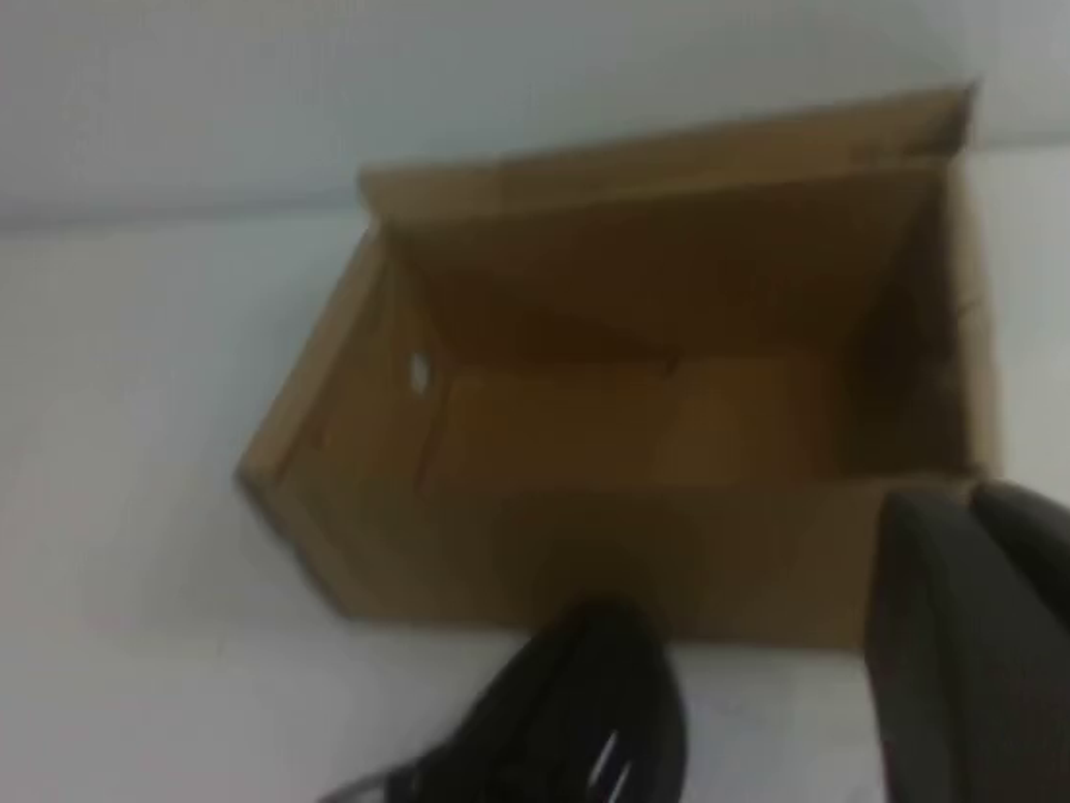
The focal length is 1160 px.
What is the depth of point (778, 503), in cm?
42.7
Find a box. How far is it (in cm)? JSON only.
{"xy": [646, 371], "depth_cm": 68.8}
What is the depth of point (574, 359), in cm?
70.9
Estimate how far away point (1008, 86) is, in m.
0.73
